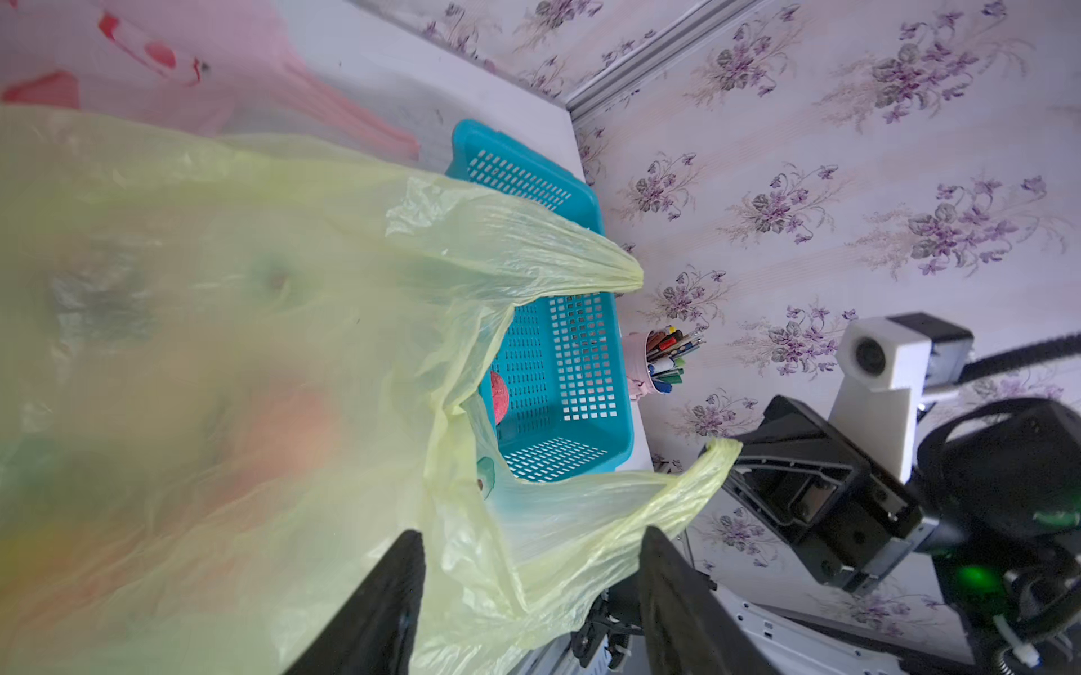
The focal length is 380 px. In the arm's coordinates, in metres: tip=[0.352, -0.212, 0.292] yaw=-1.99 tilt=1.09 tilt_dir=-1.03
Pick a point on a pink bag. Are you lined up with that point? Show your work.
Pink bag: at (155, 62)
Spot straight below the gripper: (252, 503)
Gap right in the image ≈ -0.119 m
Gap up in the image ≈ 0.280 m
Image right, in the arm's axes = (cos(yaw), sin(yaw)) = (cos(-1.99), sin(-1.99)) = (-0.407, -0.913)
Image up, in the arm's axes = (-sin(yaw), cos(yaw)) = (0.913, -0.407)
Move = gap right × image right + gap up × image up = -0.119 × (-0.407, -0.913) + 0.280 × (0.913, -0.407) = (0.304, -0.005) m
Target = tip + move = (0.352, -0.212) + (0.304, -0.005) = (0.656, -0.217) m
Length of the move = √(0.304² + (-0.005)²) = 0.304 m
Lined up (within 0.02 m)? 0.304 ≥ 0.02, so no
